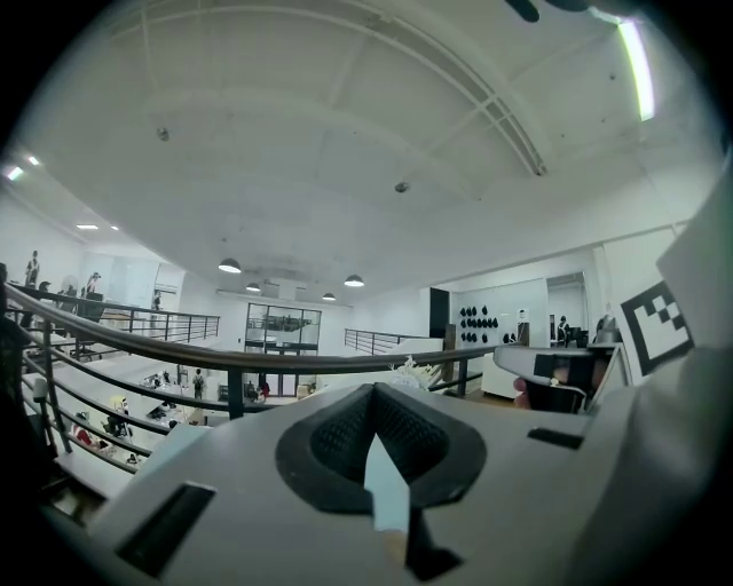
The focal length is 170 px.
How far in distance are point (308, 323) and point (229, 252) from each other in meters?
3.93

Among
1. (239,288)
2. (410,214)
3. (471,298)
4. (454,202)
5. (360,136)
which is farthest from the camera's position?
(239,288)

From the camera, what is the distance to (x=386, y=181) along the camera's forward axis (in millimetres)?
2570

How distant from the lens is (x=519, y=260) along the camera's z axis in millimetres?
1994

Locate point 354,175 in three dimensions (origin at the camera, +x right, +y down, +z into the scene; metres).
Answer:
(-0.234, -1.956, 2.478)

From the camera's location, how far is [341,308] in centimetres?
740.5

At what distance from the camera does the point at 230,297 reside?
5.71 metres

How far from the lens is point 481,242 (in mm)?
2538

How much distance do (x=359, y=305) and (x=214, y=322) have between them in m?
5.84

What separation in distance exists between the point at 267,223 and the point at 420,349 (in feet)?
13.87

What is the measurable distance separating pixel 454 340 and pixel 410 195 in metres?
2.86

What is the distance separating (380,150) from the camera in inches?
79.44

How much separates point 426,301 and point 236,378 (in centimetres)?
433.8

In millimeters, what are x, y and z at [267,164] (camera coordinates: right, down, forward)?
(-1607, -2090, 2119)

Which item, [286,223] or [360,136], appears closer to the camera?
[360,136]

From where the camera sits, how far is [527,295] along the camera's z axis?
319.7 centimetres

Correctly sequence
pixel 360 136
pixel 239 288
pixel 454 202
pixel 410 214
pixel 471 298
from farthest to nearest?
pixel 239 288 → pixel 471 298 → pixel 410 214 → pixel 454 202 → pixel 360 136

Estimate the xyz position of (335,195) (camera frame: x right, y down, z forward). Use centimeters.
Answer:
(-62.0, -184.9, 288.2)

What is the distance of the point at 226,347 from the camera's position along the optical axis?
5.37 metres

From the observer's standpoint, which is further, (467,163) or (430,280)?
(430,280)

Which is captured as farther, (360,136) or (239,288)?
(239,288)

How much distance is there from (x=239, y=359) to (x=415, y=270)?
3751 mm

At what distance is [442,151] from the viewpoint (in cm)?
190.4
